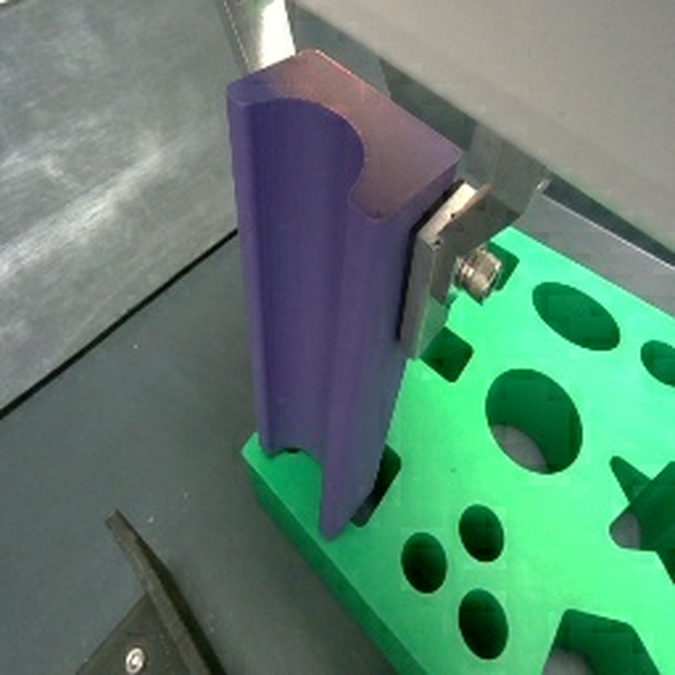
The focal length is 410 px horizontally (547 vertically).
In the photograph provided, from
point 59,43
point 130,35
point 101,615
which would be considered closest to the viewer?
point 101,615

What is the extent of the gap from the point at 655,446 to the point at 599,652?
8.6 centimetres

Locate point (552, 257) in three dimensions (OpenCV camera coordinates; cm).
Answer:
(16.1, -4.4, 29.5)

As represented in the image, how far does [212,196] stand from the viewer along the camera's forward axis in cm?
38.8

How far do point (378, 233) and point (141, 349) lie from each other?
29.4cm

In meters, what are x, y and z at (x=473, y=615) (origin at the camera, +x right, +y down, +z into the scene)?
(0.073, 0.106, 0.208)

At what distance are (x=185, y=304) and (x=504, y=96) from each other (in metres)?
0.331

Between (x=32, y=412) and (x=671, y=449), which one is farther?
(x=32, y=412)

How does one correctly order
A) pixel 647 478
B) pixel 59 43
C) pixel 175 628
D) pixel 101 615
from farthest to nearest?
pixel 59 43 > pixel 101 615 > pixel 647 478 > pixel 175 628

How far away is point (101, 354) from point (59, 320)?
0.121ft

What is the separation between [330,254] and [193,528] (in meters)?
0.182

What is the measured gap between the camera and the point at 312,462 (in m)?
0.227

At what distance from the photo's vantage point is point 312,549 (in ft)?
0.719

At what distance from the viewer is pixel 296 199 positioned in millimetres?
143

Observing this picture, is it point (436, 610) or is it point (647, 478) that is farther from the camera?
point (647, 478)

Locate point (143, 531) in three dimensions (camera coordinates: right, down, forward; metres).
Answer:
(-0.120, 0.094, 0.264)

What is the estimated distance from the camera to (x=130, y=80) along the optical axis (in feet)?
1.197

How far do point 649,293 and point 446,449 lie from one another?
23.9 cm

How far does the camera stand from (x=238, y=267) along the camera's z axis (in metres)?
0.379

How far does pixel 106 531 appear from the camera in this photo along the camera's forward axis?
0.265 meters

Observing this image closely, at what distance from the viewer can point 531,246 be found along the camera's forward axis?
0.987 ft

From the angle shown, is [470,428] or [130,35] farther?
[130,35]

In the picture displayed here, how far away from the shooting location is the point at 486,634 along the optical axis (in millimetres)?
208
